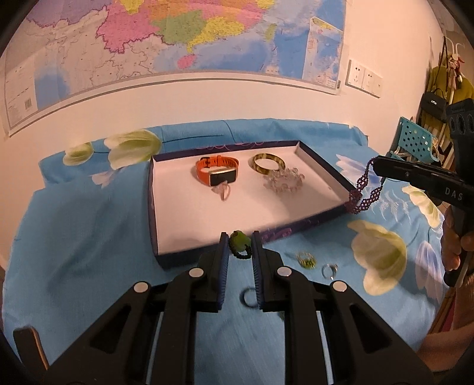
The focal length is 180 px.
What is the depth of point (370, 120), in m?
0.557
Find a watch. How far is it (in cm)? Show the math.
Location: (211, 178)
Endpoints: (196, 172), (238, 168)
Size in the image = sqrt((238 - 196)**2 + (172 - 168)**2) = 42 px
Actual size ~ 6.3 cm
Distance = focal length * actual size / size in the image = 180 * 6.3 / 42 = 27.0 cm
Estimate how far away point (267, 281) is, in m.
0.075
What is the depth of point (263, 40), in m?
0.285
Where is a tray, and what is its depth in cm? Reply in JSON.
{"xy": [190, 215], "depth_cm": 22.3}
